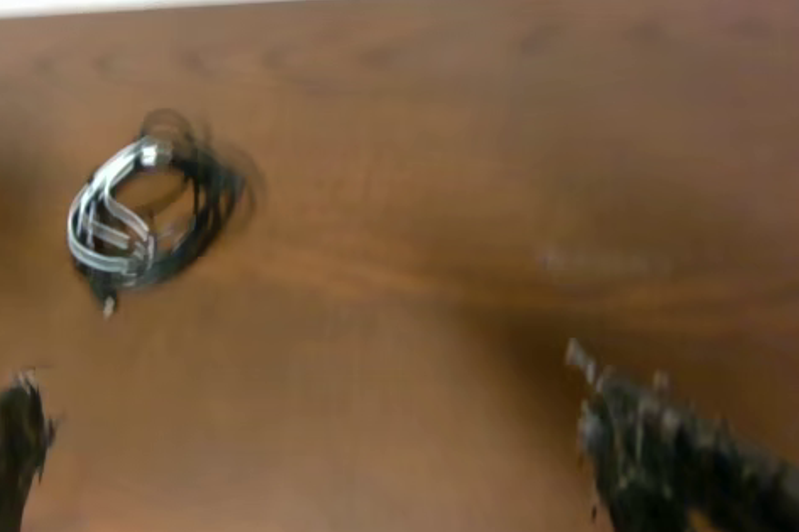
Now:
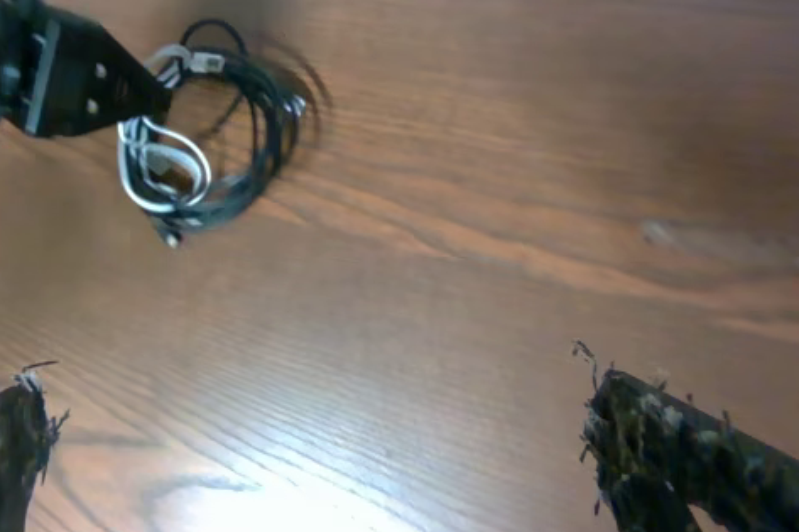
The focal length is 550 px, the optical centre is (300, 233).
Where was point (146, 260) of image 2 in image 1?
[83, 329]
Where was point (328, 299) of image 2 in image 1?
[267, 345]
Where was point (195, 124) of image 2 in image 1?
[143, 201]
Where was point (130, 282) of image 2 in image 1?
[65, 352]
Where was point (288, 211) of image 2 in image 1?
[227, 272]
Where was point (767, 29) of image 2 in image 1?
[596, 111]
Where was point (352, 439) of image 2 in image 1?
[296, 481]
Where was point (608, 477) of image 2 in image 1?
on the gripper
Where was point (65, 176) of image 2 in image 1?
[5, 260]
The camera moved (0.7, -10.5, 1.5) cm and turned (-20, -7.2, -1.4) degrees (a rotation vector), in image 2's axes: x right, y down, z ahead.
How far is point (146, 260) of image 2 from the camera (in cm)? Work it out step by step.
Same point in image 1: (83, 329)
Lens distortion: small
Corrected for the turn = (83, 329) rotated by (20, 7.2, 1.4) degrees = (160, 130)
Disparity in y = 130 − 260 = -130 px
Pixels from centre = 130 − 233 = -103 px
Depth = (focal length × move down − pixels from centre × move ahead) / disparity = (550 × (-10.5) − (-103) × 1.5) / (-130) = (-5775 − (-154.5)) / (-130) = -5620.5 / (-130) = 43.2 cm
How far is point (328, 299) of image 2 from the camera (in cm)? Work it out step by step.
Same point in image 1: (267, 345)
Lens distortion: small
Corrected for the turn = (267, 345) rotated by (20, 7.2, 1.4) degrees = (337, 151)
Disparity in y = 151 − 299 = -148 px
Pixels from centre = 151 − 233 = -82 px
Depth = (focal length × move down − pixels from centre × move ahead) / disparity = (550 × (-10.5) − (-82) × 1.5) / (-148) = (-5775 − (-123)) / (-148) = -5652 / (-148) = 38.2 cm
